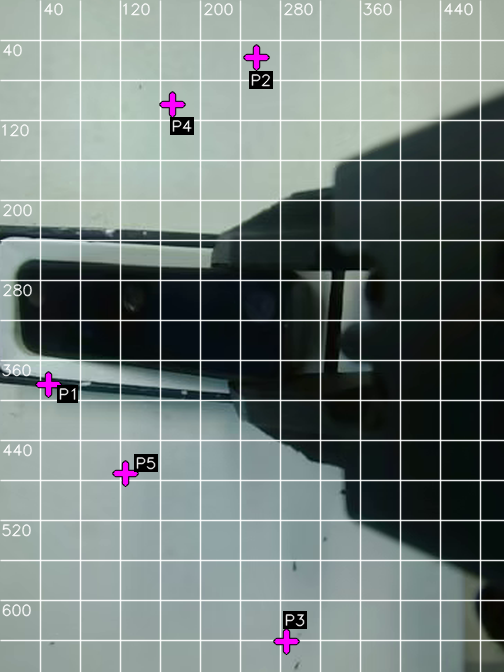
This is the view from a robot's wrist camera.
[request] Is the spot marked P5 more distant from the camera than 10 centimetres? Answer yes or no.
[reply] yes
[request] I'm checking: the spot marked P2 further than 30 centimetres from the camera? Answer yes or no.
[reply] no
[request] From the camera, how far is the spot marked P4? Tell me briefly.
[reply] Approximately 14.0 centimetres.
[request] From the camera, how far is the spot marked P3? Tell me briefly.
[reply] About 14.6 centimetres from the camera.
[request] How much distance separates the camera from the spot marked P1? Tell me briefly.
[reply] Depth: 12.7 centimetres.
